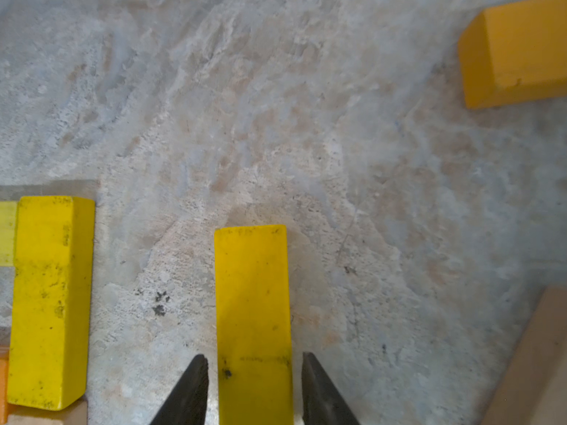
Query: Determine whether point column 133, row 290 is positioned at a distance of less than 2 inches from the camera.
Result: no
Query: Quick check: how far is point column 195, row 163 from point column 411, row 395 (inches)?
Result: about 5.3 inches
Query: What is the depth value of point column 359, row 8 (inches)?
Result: about 5.0 inches
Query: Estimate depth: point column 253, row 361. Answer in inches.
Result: about 3.6 inches
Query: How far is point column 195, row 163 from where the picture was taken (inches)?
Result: about 4.7 inches
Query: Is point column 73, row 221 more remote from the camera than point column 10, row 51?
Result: no
